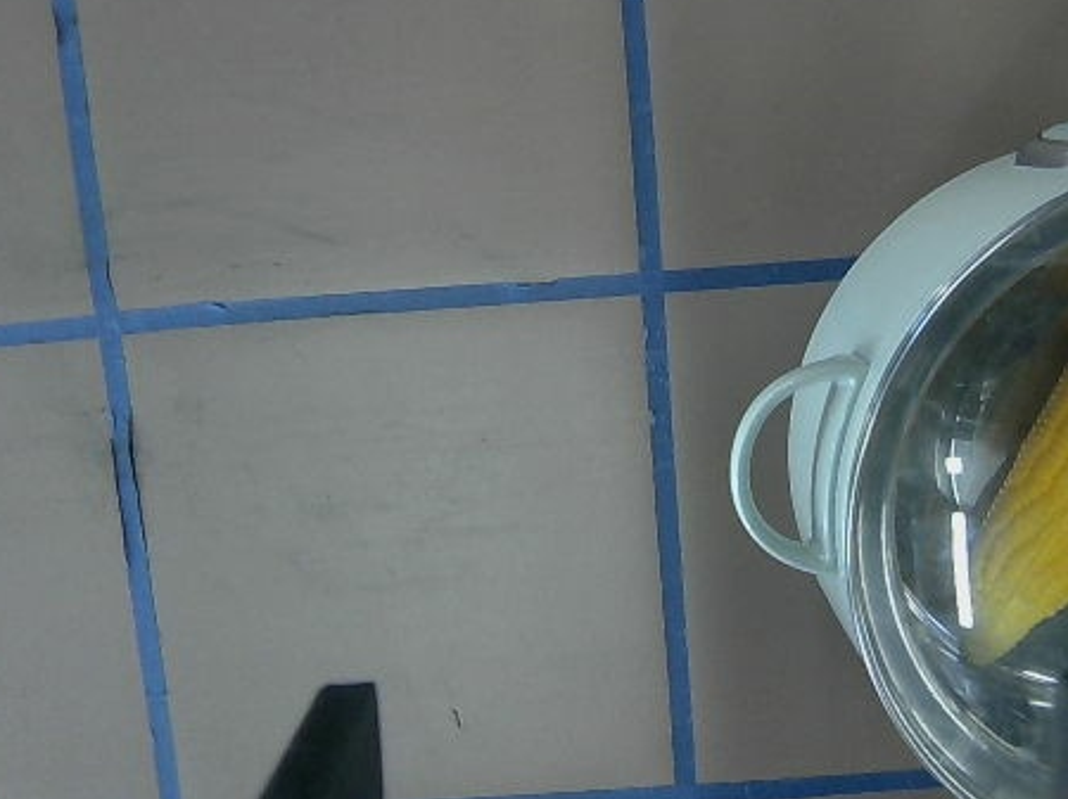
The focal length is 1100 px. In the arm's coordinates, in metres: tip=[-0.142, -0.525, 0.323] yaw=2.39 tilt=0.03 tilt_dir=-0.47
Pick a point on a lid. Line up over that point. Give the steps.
Lid: pixel (950, 695)
Going straight down, the gripper lands at: (670, 357)
Offset right in the image ≈ 0.092 m
Offset up in the image ≈ -0.096 m
Image right, in the arm's axes = (cos(yaw), sin(yaw)) = (cos(2.39), sin(2.39)) = (-0.731, 0.683)
Image up, in the arm's axes = (-sin(yaw), cos(yaw)) = (-0.683, -0.731)
Move = offset right * image right + offset up * image up = 0.092 * (-0.731, 0.683) + (-0.096) * (-0.683, -0.731) = (-0.002, 0.133) m
New position = tip + move = (-0.142, -0.525) + (-0.002, 0.133) = (-0.144, -0.392) m
Length of the move = sqrt((-0.002)^2 + 0.133^2) = 0.133 m
Already lined up (within 0.02 m)? 0.133 >= 0.02, so no
